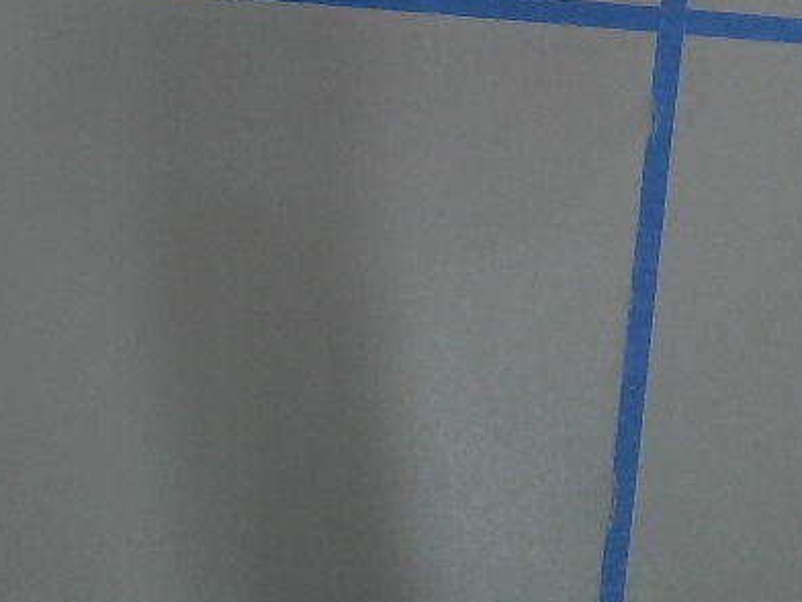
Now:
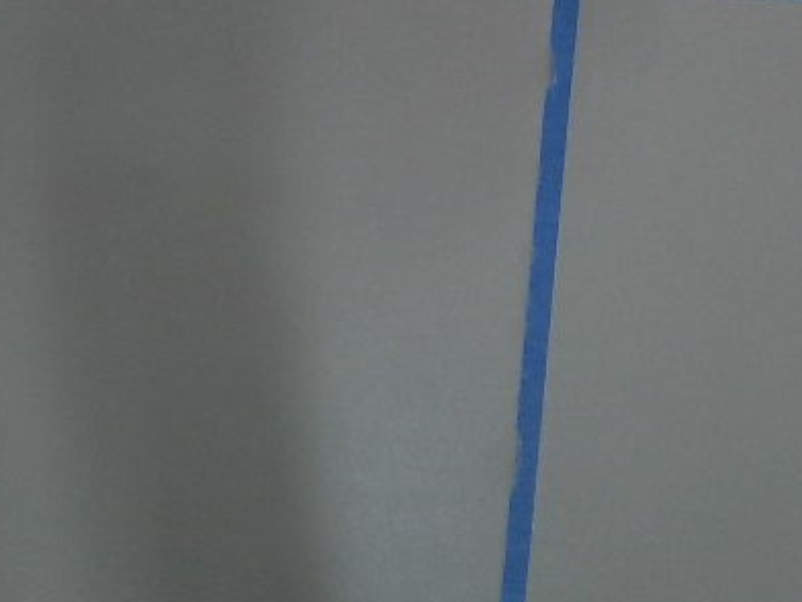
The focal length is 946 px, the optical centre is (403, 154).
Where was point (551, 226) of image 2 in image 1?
[649, 271]
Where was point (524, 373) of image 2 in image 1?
[621, 416]
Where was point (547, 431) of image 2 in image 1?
[643, 474]
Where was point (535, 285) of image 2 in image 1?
[632, 330]
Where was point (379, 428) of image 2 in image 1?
[477, 466]
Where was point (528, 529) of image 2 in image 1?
[623, 570]
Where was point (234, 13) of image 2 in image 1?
[344, 60]
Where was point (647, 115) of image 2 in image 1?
[747, 164]
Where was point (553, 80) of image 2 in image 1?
[653, 129]
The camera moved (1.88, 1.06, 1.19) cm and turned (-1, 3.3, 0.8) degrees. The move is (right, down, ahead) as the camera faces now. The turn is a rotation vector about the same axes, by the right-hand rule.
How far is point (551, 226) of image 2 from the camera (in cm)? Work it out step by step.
Match in image 1: (649, 271)
Lens distortion: small
With the camera's turn undone = (649, 271) rotated by (1, -3.3, -0.8) degrees = (593, 250)
Disparity in x = 593 − 551 = 42 px
Pixels from centre = 593 − 403 = 190 px
Depth = (focal length × move right − pixels from centre × move ahead) ÷ disparity = (946 × 1.88 − 190 × 1.19) ÷ 42 = (1778.48 − 226.1) ÷ 42 = 1552.38 ÷ 42 = 37.0 cm
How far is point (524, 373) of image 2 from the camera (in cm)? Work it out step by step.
Match in image 1: (621, 416)
Lens distortion: small
With the camera's turn undone = (621, 416) rotated by (1, -3.3, -0.8) degrees = (567, 393)
Disparity in x = 567 − 524 = 43 px
Pixels from centre = 567 − 403 = 164 px
Depth = (focal length × move right − pixels from centre × move ahead) ÷ disparity = (946 × 1.88 − 164 × 1.19) ÷ 43 = (1778.48 − 195.16) ÷ 43 = 1583.32 ÷ 43 = 36.8 cm
